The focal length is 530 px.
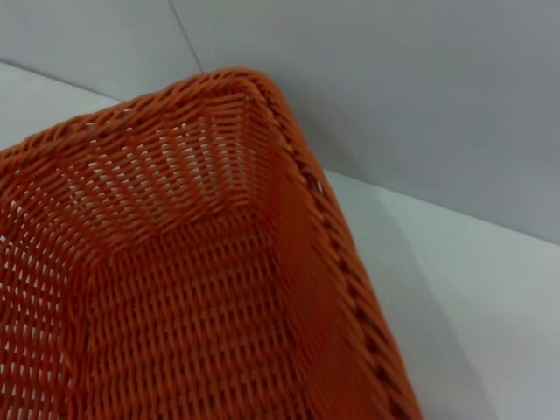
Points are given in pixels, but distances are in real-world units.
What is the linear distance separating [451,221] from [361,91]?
0.108 meters

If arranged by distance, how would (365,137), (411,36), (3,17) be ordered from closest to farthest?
(411,36) < (365,137) < (3,17)

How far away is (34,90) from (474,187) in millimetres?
454

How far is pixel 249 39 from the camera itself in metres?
0.318

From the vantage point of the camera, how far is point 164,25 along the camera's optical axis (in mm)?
357

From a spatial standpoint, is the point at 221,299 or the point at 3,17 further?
the point at 3,17

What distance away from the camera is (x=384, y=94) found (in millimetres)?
291

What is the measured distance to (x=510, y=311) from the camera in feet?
0.989

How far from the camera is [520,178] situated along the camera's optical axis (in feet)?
0.933

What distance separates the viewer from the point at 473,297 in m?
0.312

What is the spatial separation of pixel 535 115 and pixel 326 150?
149 mm

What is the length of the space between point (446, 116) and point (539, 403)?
0.501 feet

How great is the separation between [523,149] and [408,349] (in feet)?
0.413

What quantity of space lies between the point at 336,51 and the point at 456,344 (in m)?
0.175

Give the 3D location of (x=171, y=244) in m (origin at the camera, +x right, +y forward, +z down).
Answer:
(-0.084, 0.387, 0.024)

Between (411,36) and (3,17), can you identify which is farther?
(3,17)

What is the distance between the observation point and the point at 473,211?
330 millimetres

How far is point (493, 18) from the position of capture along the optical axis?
0.724 ft

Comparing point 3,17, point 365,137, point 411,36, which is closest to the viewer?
point 411,36

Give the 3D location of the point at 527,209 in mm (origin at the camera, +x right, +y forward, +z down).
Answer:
(135, 300, -1)

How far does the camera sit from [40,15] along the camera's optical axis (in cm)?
44.9

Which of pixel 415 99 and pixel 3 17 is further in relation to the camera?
pixel 3 17

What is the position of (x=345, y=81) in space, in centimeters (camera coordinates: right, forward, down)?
(3.3, 30.0, -7.3)
